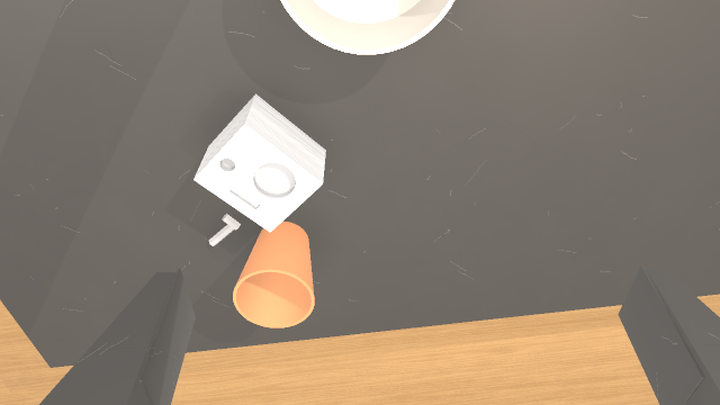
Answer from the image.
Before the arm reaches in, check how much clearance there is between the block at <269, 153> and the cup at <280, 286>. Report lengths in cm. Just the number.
2
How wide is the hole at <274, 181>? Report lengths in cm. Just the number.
4
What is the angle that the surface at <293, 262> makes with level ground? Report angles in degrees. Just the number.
82
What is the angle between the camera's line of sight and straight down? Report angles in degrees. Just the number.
35
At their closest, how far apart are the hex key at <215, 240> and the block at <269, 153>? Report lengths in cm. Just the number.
5
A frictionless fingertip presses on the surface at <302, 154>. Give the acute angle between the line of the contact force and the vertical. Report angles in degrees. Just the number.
90
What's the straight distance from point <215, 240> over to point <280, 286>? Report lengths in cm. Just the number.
8
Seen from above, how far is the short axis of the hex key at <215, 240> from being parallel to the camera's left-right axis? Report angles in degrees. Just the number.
48
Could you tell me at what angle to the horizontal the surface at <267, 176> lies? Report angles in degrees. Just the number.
0
